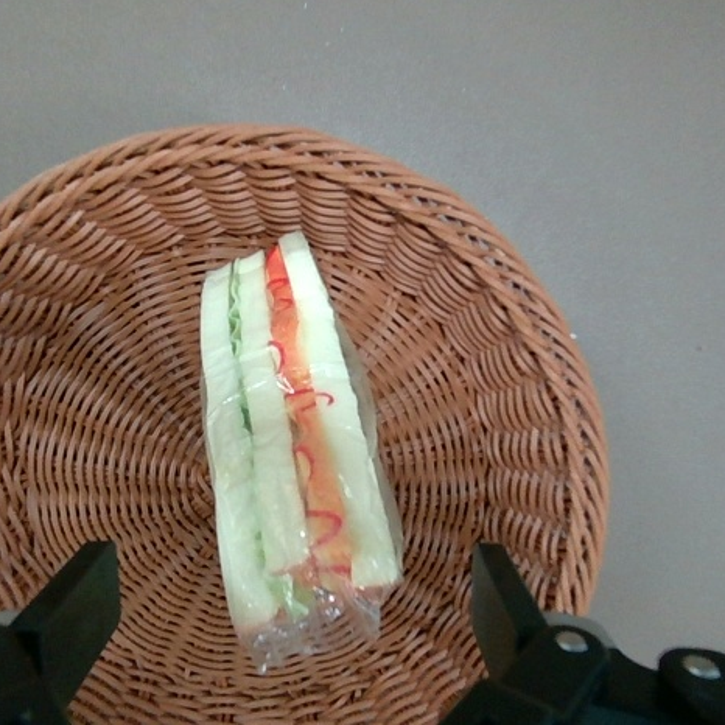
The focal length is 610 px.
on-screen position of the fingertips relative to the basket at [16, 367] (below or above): below
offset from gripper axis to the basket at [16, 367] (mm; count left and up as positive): 134, 31
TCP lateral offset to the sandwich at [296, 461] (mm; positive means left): 2
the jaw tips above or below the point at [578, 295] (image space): below
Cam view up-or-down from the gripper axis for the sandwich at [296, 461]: up
